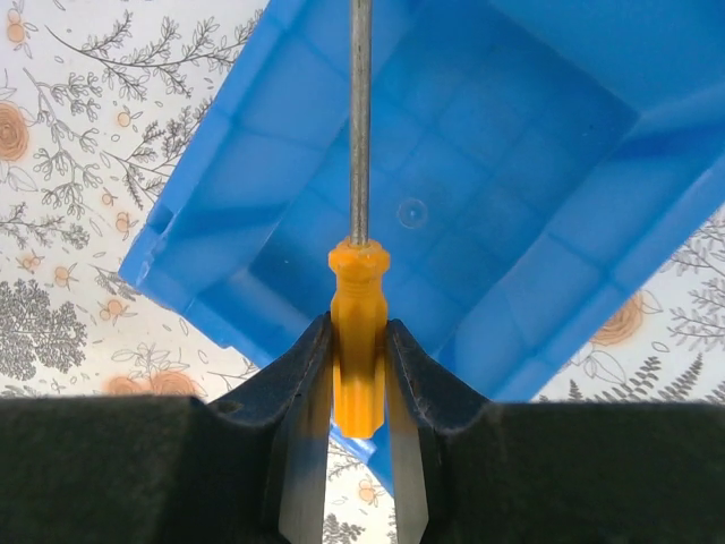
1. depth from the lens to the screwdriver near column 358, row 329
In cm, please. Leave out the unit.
13.2
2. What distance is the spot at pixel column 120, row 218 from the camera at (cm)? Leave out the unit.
30.3
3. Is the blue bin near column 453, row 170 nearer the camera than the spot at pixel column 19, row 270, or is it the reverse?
blue bin near column 453, row 170
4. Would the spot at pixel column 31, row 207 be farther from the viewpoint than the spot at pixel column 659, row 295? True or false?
True
